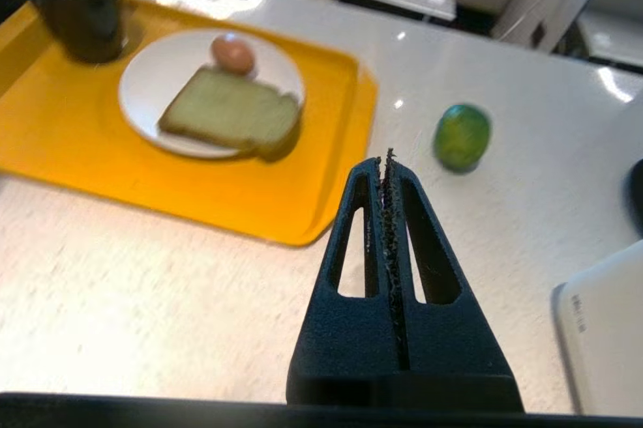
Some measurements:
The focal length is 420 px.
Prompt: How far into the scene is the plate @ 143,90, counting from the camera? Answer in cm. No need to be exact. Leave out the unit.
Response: 47

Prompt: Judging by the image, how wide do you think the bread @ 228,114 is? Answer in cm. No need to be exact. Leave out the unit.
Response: 14

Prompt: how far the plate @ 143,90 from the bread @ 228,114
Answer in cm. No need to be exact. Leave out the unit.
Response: 11

